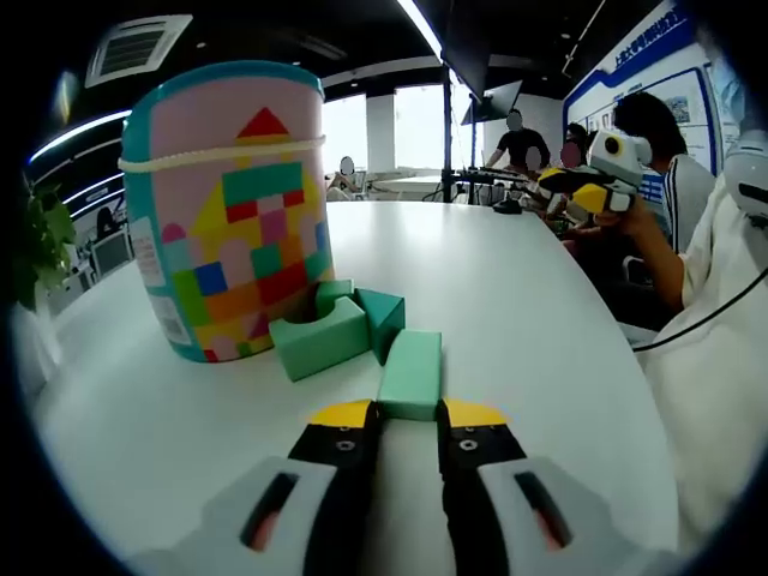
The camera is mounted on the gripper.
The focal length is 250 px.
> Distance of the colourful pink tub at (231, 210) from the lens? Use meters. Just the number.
0.118
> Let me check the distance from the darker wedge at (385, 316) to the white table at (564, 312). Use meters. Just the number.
0.171
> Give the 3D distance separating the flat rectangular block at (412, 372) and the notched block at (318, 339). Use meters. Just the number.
0.058
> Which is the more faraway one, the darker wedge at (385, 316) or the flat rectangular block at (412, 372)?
darker wedge
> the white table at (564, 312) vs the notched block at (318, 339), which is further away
white table
